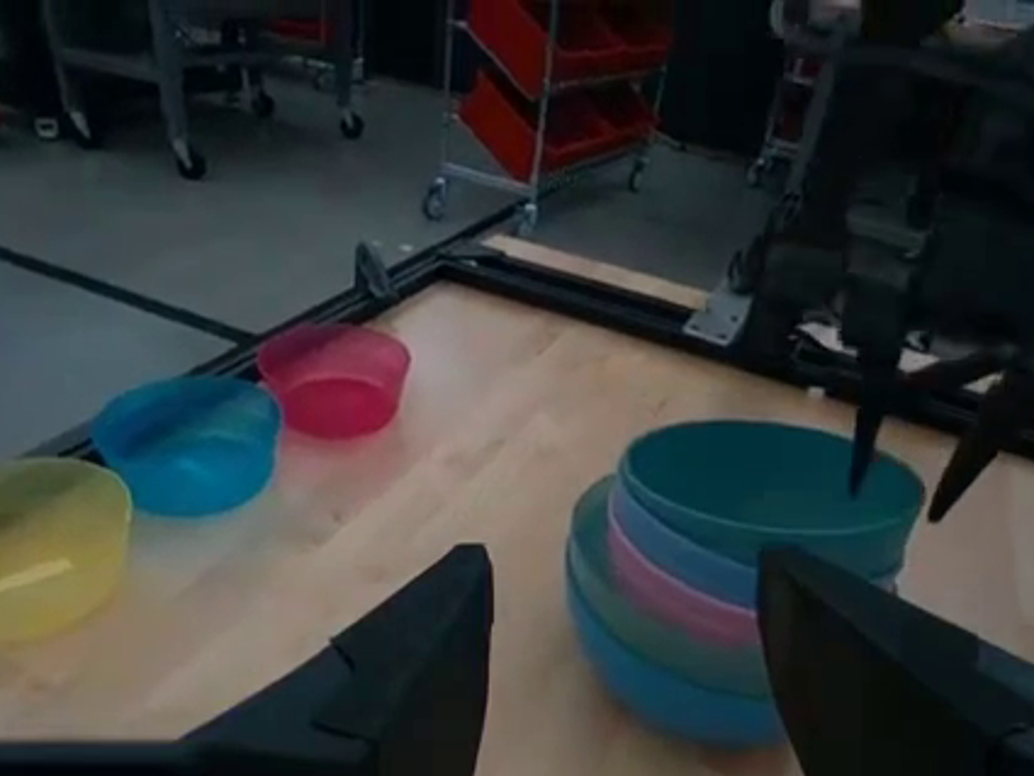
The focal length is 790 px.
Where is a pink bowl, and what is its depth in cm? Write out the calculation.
Pixel: (687, 609)
Edge pixels: (610, 550), (747, 644)
Apparent size = √((747 − 610)² + (644 − 550)²) = 166 px
Physical size ≈ 7.4 cm
Distance from the camera = focal length × physical size / apparent size = 790 × 7.4 / 166 = 35.2 cm
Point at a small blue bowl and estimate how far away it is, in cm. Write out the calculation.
Pixel: (704, 716)
Edge pixels: (580, 639), (767, 744)
Apparent size = √((767 − 580)² + (744 − 639)²) = 214 px
Physical size ≈ 10.0 cm
Distance from the camera = focal length × physical size / apparent size = 790 × 10.0 / 214 = 36.9 cm
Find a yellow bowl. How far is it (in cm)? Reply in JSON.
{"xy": [1, 550], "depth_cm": 45.2}
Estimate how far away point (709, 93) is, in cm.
447.2
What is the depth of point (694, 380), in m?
0.772
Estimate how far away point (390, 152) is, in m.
4.092
